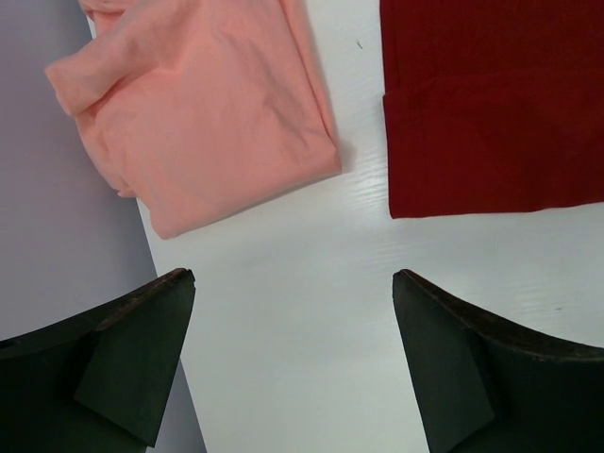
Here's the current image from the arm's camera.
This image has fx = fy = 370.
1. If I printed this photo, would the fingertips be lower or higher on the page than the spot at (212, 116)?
lower
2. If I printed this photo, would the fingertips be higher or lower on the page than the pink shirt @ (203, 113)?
lower
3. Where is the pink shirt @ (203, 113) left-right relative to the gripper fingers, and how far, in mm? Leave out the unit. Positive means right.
-75
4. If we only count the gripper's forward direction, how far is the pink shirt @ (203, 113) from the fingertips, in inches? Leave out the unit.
7.1
